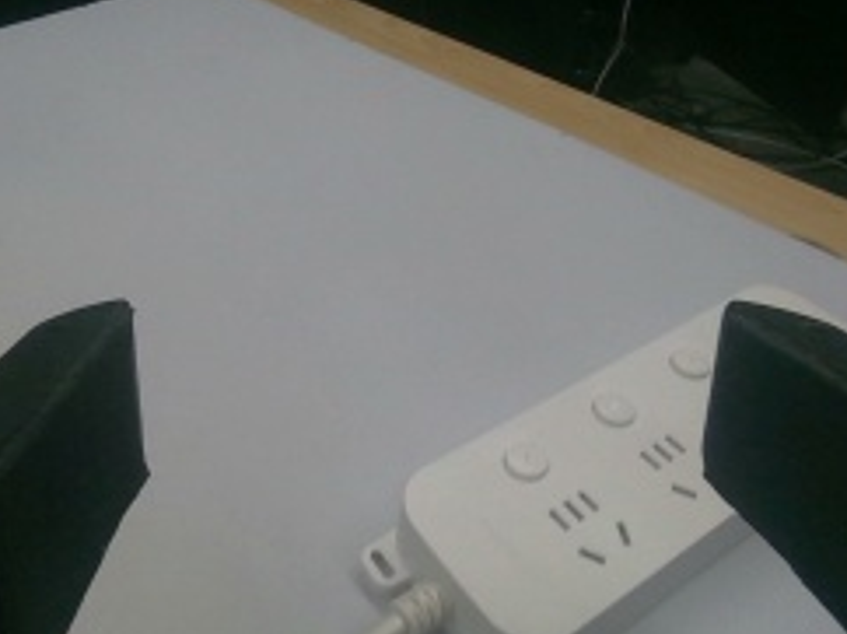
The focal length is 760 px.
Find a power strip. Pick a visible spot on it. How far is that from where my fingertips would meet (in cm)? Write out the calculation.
Where the fingertips would meet: pixel (398, 338), depth ≈ 11.2 cm
Power strip: pixel (568, 516), depth ≈ 23.2 cm
Ahead = object depth - fingertip depth = 23.2 - 11.2 = 12.0 cm
Right of the fingertips ≈ 6.1 cm
Down from the fingertips ≈ 6.2 cm
Distance = √(ahead² + right² + down²) = √(12.0² + 6.1² + 6.2²) = 14.8 cm
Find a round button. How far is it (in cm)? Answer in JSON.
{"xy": [614, 408], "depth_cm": 26.3}
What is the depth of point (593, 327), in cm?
34.4
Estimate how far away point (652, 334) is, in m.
0.342
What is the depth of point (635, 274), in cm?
37.3
